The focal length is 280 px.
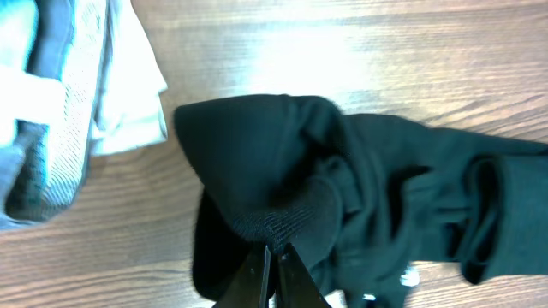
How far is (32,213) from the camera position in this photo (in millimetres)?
173

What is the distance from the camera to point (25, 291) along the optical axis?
0.244 m

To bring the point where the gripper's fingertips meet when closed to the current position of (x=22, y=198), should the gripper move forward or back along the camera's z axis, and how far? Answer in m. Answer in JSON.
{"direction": "forward", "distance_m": 0.081}

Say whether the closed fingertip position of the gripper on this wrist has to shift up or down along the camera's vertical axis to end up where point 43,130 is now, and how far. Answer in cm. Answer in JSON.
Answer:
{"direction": "up", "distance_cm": 4.9}

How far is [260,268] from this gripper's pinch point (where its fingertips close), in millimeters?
25

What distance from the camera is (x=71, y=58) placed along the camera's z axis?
179mm

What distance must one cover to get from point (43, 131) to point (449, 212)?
0.335 m

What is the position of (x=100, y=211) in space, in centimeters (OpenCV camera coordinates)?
(-15.7, 5.1, 24.8)

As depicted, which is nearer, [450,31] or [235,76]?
[235,76]

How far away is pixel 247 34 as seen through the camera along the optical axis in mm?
253

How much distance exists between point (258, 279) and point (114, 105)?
0.665ft

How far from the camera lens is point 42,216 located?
0.170m

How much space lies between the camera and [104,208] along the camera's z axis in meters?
0.248

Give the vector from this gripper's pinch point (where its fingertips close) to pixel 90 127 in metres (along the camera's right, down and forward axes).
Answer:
(-0.126, -0.053, 0.094)

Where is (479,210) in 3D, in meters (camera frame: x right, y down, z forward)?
(0.191, 0.053, 0.258)

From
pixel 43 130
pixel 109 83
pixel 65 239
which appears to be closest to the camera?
pixel 43 130

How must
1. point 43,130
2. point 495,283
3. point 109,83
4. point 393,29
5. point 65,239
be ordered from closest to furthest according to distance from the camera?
point 43,130 < point 109,83 < point 65,239 < point 393,29 < point 495,283

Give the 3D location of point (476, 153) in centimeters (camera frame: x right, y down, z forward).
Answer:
(20.0, -0.1, 27.4)

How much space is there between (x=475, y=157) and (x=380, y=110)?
0.339 ft

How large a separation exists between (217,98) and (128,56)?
0.078 meters

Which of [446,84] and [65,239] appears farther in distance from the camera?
[446,84]

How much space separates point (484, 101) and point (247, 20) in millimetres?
262

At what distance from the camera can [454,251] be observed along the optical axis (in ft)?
0.914

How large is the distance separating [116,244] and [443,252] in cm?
32.1

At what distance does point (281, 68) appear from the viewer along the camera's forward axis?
261 millimetres

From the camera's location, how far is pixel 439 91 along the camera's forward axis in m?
0.287

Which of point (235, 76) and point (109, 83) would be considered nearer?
point (109, 83)
